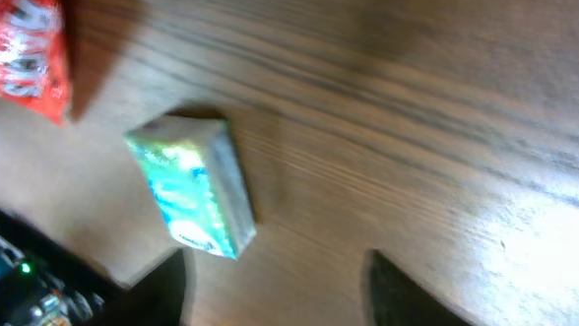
Query: sideways + vertical offset from gripper axis to the red crinkly plastic snack packet
(in mm) Digits only. Positive means right and down.
Result: -140, -50
Query: Would the red crinkly plastic snack packet remain out ahead of the end effector after it moves 130 millimeters forward? True or false?
Result: False.
